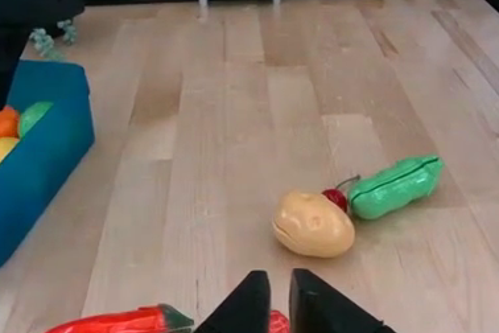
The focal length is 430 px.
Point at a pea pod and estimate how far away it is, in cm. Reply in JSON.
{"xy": [404, 183], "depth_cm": 31.1}
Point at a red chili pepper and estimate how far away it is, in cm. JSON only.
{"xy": [149, 321], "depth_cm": 23.6}
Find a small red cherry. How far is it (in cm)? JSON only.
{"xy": [334, 194], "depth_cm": 31.4}
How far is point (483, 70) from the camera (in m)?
0.469
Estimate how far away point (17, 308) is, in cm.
27.7
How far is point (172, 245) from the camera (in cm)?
31.0
